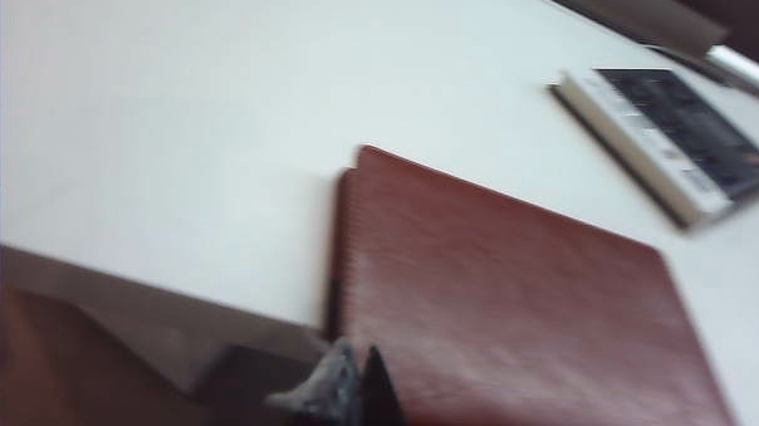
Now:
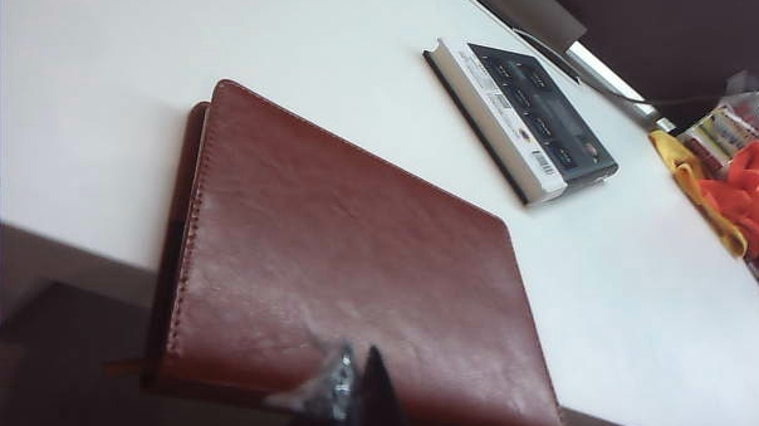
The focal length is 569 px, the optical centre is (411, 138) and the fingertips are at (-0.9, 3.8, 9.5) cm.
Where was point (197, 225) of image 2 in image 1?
[353, 283]
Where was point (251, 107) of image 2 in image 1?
[389, 167]
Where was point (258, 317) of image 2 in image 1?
[417, 367]
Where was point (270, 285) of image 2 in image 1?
[425, 335]
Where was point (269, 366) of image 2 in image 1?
[432, 415]
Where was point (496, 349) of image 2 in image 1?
[667, 389]
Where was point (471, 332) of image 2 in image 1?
[637, 372]
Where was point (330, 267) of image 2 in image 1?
[481, 314]
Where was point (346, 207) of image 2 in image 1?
[488, 252]
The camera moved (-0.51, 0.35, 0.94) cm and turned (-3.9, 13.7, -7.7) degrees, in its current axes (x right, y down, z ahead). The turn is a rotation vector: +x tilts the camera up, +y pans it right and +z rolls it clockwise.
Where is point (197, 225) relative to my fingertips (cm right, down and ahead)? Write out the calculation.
Same point in image 1: (353, 283)
Lens distortion: small
With the camera's turn undone = (353, 283) rotated by (3.9, -13.7, 7.7) degrees = (194, 231)
Disparity in y = 231 - 225 = 6 px, too small to triangulate
Estimated depth: about 22.3 cm
Right of the camera = (x - centre x) * depth / focal length = (197 - 411) * 22.3 / 569 = -8.4 cm
Down from the camera = (y - centre y) * depth / focal length = (225 - 138) * 22.3 / 569 = 3.4 cm
Offset = (right, down, depth) - fingertips = (-8.4, 3.4, 22.3) - (-0.9, 3.8, 9.5) = (-7.5, -0.4, 12.8) cm
Between the fingers? no
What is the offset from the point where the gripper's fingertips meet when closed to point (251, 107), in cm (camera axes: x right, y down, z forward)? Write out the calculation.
Same point in image 1: (389, 167)
Lens distortion: small
With the camera's turn undone = (389, 167) rotated by (3.9, -13.7, 7.7) degrees = (248, 116)
Disparity in y = 116 - 107 = 9 px, too small to triangulate
Estimated depth: about 28.6 cm
Right of the camera = (x - centre x) * depth / focal length = (251 - 411) * 28.6 / 569 = -8.0 cm
Down from the camera = (y - centre y) * depth / focal length = (107 - 138) * 28.6 / 569 = -1.6 cm
Offset = (right, down, depth) - fingertips = (-8.0, -1.6, 28.6) - (-0.9, 3.8, 9.5) = (-7.1, -5.4, 19.1) cm
Between the fingers? no
